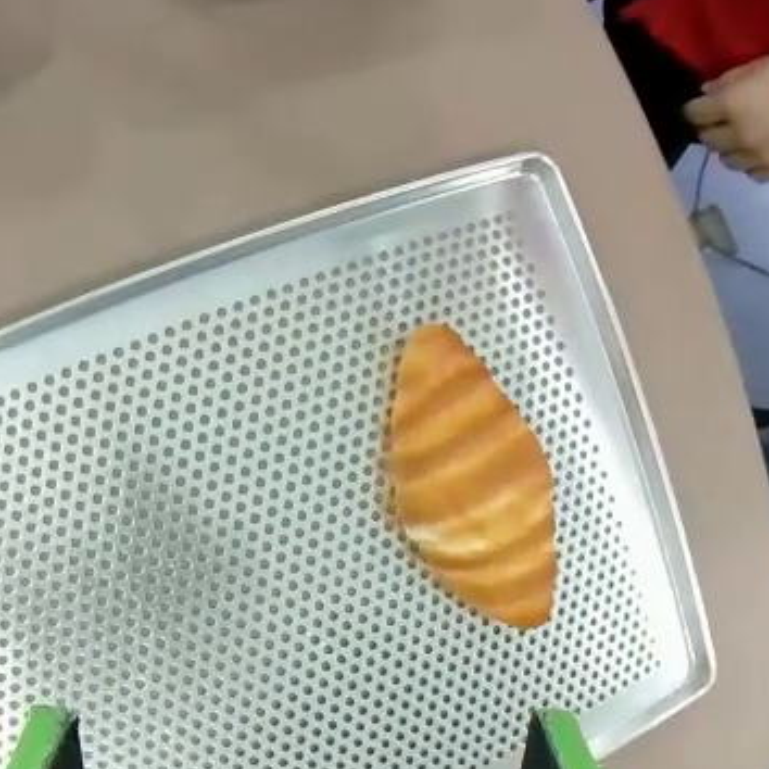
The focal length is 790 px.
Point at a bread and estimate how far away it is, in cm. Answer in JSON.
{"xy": [470, 505], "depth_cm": 32.4}
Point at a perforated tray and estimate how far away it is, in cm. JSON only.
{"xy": [42, 555], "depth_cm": 33.3}
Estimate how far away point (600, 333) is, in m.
0.380
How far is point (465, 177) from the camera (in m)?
0.359
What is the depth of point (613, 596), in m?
0.391
